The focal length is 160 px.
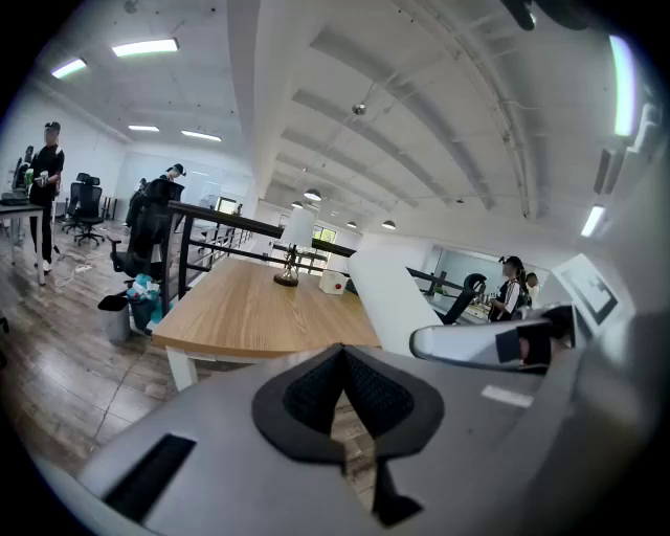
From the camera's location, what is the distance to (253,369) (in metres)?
0.070

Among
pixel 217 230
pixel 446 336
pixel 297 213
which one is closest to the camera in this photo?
pixel 446 336

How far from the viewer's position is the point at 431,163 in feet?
11.048

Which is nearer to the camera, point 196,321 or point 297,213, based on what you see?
point 196,321

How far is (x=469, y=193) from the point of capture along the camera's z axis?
3708 millimetres

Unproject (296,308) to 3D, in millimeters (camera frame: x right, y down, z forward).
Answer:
(-152, 156, 578)

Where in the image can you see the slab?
[394,297]

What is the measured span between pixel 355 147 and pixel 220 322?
483.0 cm

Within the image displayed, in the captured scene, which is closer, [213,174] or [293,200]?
[213,174]

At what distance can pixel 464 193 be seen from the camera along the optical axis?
12.749 feet

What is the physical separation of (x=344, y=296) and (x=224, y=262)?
727mm

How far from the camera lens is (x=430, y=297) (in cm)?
193.7

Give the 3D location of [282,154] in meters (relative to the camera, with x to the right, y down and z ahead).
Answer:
(-1.803, -3.722, 4.414)

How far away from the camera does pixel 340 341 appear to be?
449 mm

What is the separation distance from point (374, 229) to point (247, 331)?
699.3 centimetres

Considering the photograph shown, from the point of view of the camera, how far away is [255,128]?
1.586m

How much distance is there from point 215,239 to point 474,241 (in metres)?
6.872

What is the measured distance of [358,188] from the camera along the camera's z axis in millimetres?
5668
